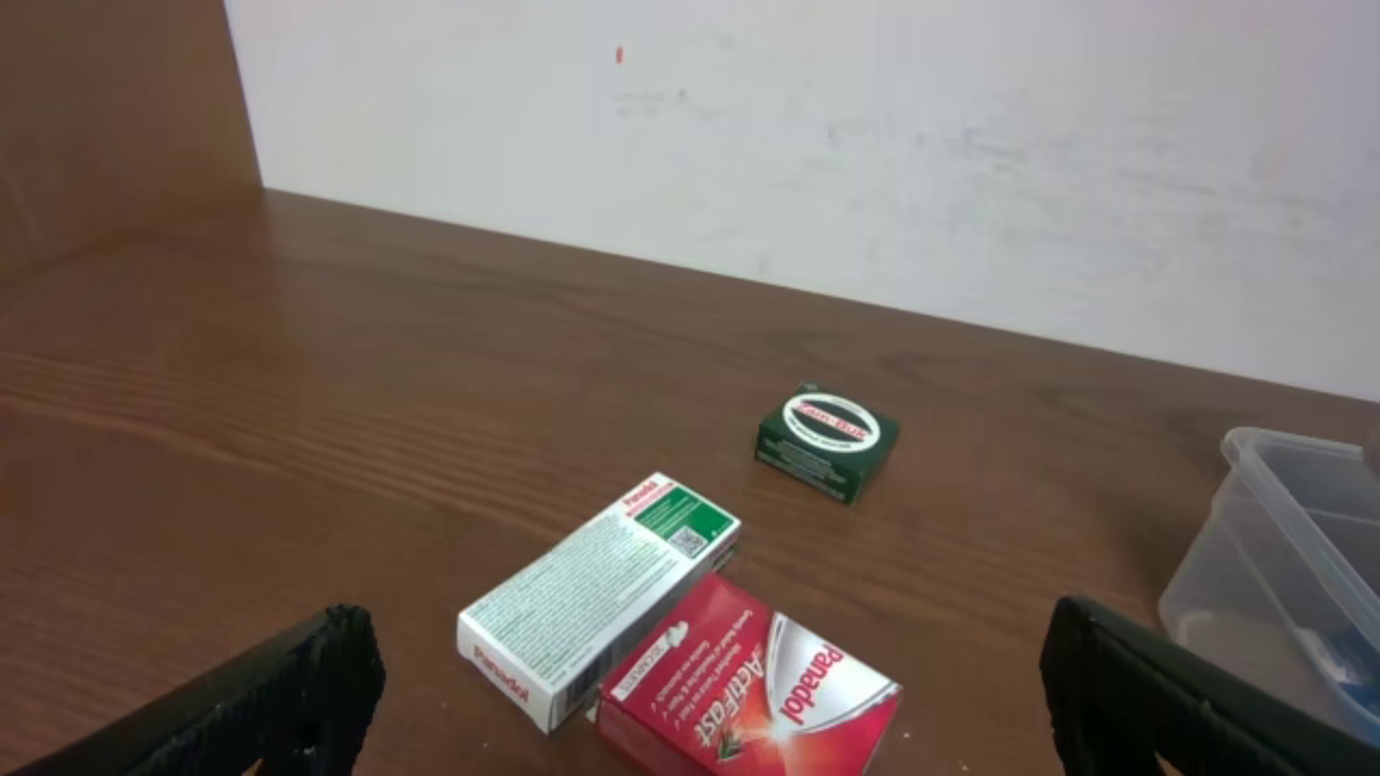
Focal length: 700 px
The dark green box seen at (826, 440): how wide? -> Approximately 6.5 cm
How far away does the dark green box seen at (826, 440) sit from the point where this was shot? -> Approximately 38.3 cm
